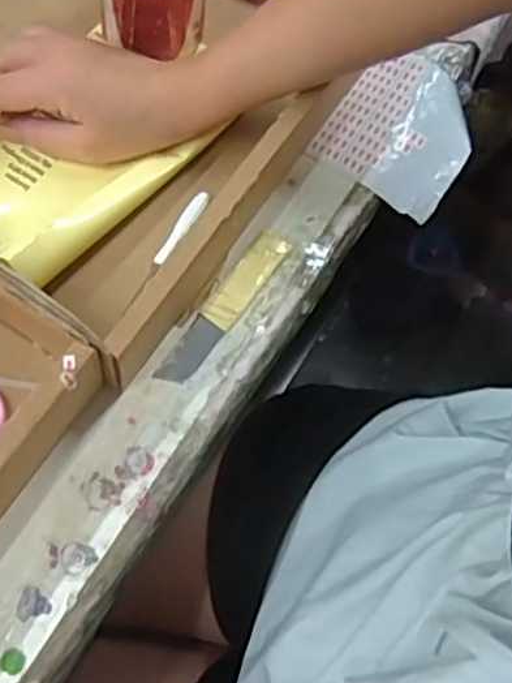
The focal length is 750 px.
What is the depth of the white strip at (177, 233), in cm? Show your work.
Endpoints: (206, 192), (154, 266)
True size ≈ 5.2 cm
Size in pixels = sqrt((206 - 154)^2 + (266 - 192)^2) = 90 px
Distance from the camera = focal length * true size / size in pixels = 750 * 5.2 / 90 = 43.3 cm
